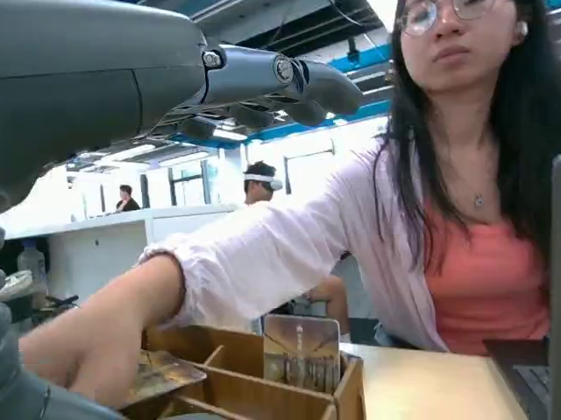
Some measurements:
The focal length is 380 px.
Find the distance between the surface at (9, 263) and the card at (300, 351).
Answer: Approximately 99.6 centimetres
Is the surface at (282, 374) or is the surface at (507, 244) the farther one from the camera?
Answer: The surface at (507, 244)
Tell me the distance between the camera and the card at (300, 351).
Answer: Approximately 23.3 centimetres
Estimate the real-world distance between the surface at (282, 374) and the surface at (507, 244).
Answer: Approximately 39.2 centimetres
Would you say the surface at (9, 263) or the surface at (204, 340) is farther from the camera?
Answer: The surface at (9, 263)
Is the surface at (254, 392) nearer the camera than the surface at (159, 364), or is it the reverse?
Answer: The surface at (254, 392)
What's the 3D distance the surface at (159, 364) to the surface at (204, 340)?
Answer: Approximately 3.6 centimetres
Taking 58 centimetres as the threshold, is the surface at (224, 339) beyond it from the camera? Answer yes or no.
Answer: No
